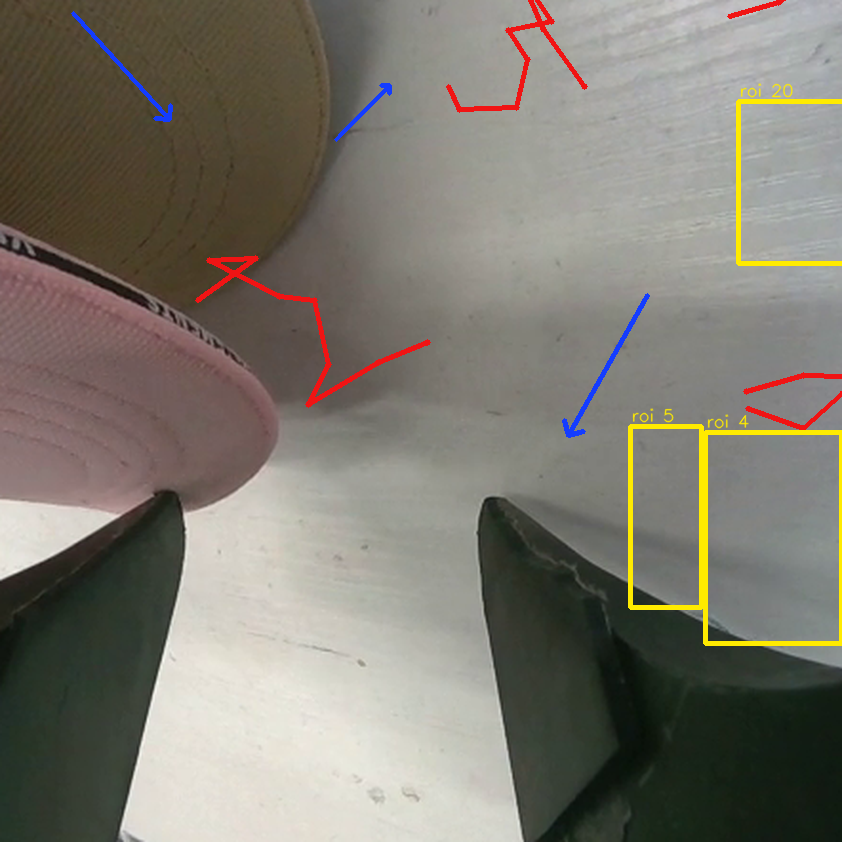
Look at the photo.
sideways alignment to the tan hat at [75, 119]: Left 36 millimetres
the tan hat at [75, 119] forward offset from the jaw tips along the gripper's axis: 24 millimetres
